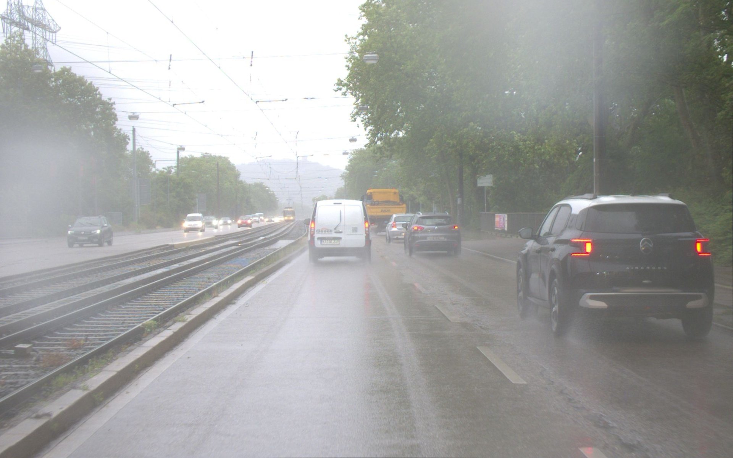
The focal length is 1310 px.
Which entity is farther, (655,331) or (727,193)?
(727,193)

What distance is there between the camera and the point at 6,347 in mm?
16494

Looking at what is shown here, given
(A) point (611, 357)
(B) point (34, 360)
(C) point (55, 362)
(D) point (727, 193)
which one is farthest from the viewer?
(D) point (727, 193)

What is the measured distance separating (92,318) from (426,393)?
38.2ft

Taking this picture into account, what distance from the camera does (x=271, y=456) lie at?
816cm

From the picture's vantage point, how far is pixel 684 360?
13544mm

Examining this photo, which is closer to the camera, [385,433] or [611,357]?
[385,433]

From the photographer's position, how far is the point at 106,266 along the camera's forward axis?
138ft

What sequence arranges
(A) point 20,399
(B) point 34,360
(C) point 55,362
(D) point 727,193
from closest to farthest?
(A) point 20,399 → (C) point 55,362 → (B) point 34,360 → (D) point 727,193

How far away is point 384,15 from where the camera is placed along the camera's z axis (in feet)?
261

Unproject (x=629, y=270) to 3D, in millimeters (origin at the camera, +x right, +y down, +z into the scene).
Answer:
(2761, 478, 13620)

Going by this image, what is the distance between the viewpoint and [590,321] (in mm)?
13794

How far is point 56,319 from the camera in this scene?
846 inches

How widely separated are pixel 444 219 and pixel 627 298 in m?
28.8

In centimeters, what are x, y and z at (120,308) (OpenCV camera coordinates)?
(-439, 151, 2353)

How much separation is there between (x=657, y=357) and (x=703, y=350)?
593mm

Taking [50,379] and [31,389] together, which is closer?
[31,389]

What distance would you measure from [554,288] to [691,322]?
1.57 meters

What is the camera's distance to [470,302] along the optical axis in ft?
68.9

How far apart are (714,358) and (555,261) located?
190cm

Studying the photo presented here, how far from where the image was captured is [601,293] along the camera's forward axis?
13696 mm

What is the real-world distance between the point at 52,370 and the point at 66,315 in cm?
746

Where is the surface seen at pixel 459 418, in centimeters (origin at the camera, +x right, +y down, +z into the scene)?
(70, 142, 965)
